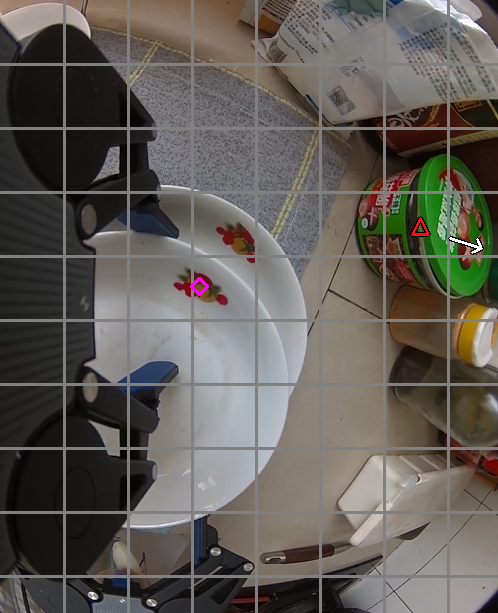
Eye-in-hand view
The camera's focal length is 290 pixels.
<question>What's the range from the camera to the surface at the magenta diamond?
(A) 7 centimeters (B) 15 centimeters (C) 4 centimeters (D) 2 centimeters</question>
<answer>(B) 15 centimeters</answer>
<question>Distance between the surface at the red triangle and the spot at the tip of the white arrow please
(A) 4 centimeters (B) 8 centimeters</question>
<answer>(B) 8 centimeters</answer>
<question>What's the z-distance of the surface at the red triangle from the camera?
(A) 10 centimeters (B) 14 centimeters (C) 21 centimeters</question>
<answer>(B) 14 centimeters</answer>
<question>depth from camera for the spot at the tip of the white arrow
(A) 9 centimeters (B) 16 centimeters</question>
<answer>(B) 16 centimeters</answer>
